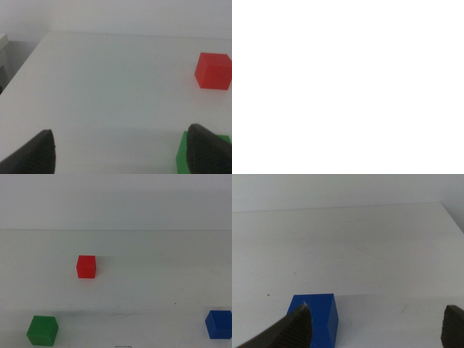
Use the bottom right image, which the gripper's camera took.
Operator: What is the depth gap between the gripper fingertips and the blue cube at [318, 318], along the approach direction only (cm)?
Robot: The blue cube at [318, 318] is 11.1 centimetres ahead.
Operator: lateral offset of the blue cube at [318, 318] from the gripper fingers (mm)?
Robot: About 61 millimetres to the left, I think.
